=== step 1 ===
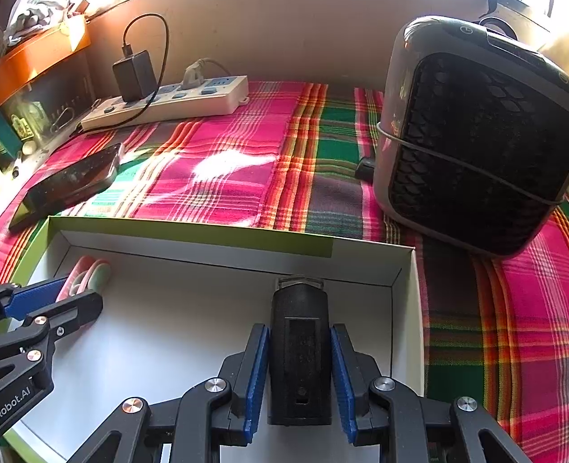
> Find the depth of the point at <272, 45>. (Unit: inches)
13.9 inches
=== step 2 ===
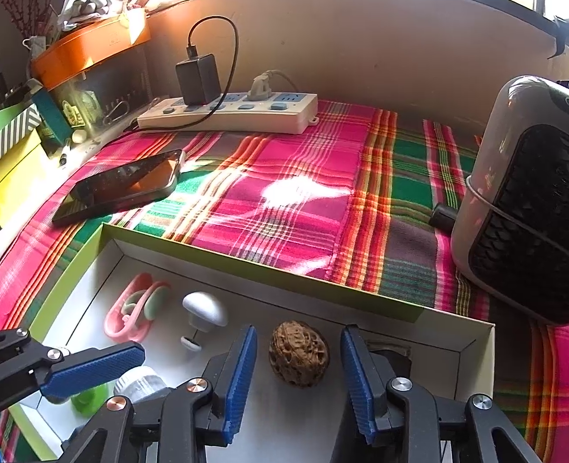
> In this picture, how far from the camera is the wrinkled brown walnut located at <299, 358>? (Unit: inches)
4.1 inches
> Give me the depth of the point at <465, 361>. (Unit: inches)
4.2 inches
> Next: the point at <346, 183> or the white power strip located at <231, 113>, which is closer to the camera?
the point at <346, 183>
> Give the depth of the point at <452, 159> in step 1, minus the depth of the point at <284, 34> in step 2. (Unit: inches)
-9.3 inches
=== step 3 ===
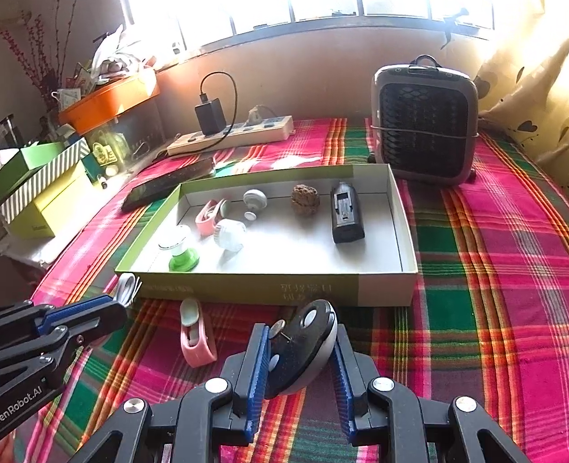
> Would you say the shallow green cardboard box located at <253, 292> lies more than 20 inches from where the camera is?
no
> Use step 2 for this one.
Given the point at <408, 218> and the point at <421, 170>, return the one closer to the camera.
the point at <408, 218>
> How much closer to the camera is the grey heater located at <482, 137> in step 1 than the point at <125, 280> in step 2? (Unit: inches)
2.8 inches
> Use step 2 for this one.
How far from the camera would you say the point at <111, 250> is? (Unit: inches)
6.9 inches
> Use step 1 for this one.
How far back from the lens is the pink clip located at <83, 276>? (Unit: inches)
5.4 inches
